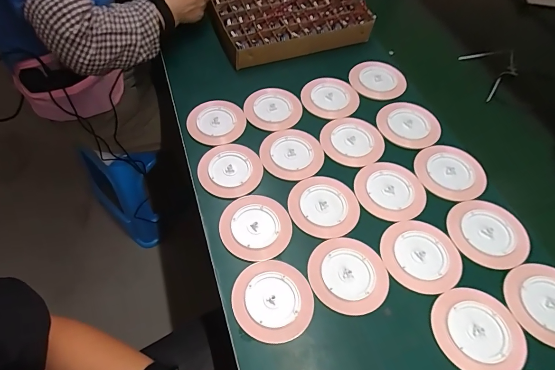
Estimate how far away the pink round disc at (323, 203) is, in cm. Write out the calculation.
Opposite edges: (287, 208), (360, 208)
True size ≈ 10.7 cm
Size in the image = 360 − 287 = 73 px
Focal length ≈ 330 px
Depth = focal length × true size / size in the image = 330 × 10.7 / 73 = 48.4 cm
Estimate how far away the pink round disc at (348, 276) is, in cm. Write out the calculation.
Opposite edges: (307, 276), (389, 276)
True size ≈ 10.6 cm
Size in the image = 389 − 307 = 82 px
Depth = focal length × true size / size in the image = 330 × 10.6 / 82 = 42.7 cm
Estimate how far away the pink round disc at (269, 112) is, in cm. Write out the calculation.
Opposite edges: (243, 109), (302, 109)
True size ≈ 10.6 cm
Size in the image = 302 − 243 = 59 px
Depth = focal length × true size / size in the image = 330 × 10.6 / 59 = 59.3 cm
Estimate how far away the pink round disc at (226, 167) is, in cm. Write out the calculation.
Opposite edges: (197, 171), (263, 171)
True size ≈ 10.5 cm
Size in the image = 263 − 197 = 66 px
Depth = focal length × true size / size in the image = 330 × 10.5 / 66 = 52.5 cm
